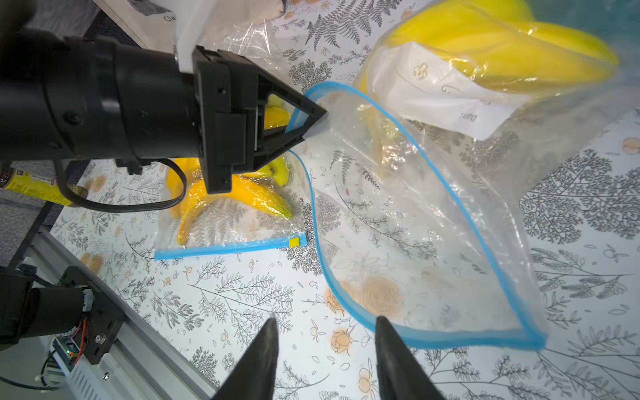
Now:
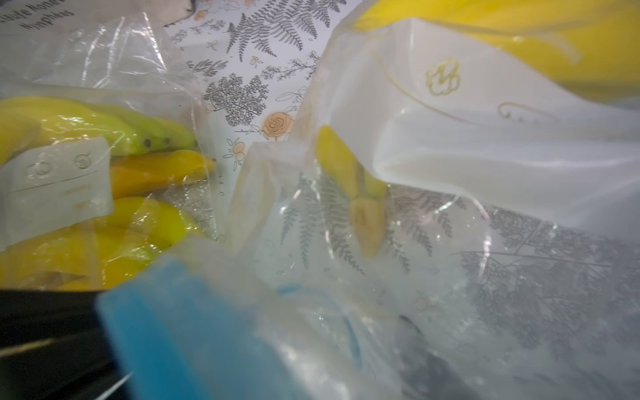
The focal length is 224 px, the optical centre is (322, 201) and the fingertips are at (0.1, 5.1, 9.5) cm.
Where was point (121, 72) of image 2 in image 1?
[247, 56]
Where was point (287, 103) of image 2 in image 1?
[343, 81]
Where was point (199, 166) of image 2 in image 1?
[285, 118]
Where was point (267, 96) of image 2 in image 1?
[330, 76]
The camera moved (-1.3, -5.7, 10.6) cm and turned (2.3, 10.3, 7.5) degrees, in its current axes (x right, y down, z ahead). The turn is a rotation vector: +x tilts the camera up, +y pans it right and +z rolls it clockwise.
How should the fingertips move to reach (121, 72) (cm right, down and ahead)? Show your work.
Match in image 1: (247, 56)
Lens distortion: small
Corrected for the turn = (247, 56) rotated by (-2.3, -10.3, -7.5) degrees = (182, 71)
Disparity in x = 182 − 121 = 61 px
Pixels from centre = 182 − 322 = -140 px
Depth = (focal length × move right − pixels from centre × move ahead) ÷ disparity = (224 × (-1.3) − (-140) × 10.6) ÷ 61 = (-291.2 − (-1484)) ÷ 61 = 1192.8 ÷ 61 = 19.6 cm
Right of the camera ≈ -17.6 cm
Down from the camera ≈ -10.6 cm
From the fingertips = (right, down, depth) − fingertips = (-17.6, -10.6, 19.6) − (0.1, 5.1, 9.5) = (-17.7, -15.7, 10.1) cm
Between the fingers? no
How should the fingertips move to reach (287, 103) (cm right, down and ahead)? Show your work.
Match in image 1: (343, 81)
Lens distortion: small, but non-square pixels can throw off triangulation
Estimated depth ≈ 22.5 cm
Right of the camera ≈ -3.6 cm
Down from the camera ≈ -9.2 cm
From the fingertips = (right, down, depth) − fingertips = (-3.6, -9.2, 22.5) − (0.1, 5.1, 9.5) = (-3.7, -14.3, 13.0) cm
Between the fingers? no
